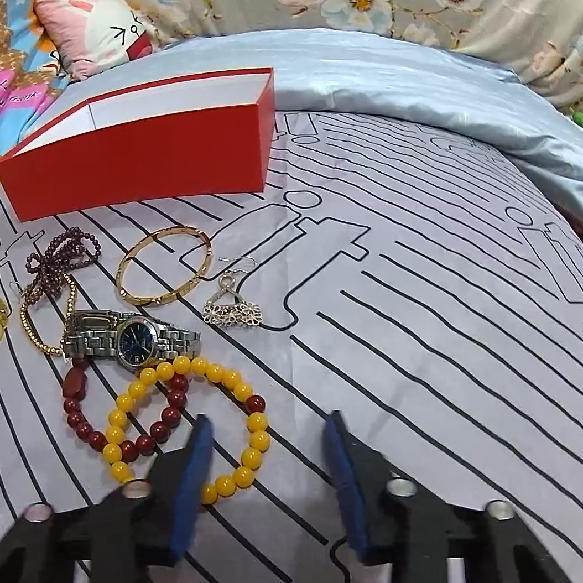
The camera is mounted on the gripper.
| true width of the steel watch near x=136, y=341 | 2.5 centimeters |
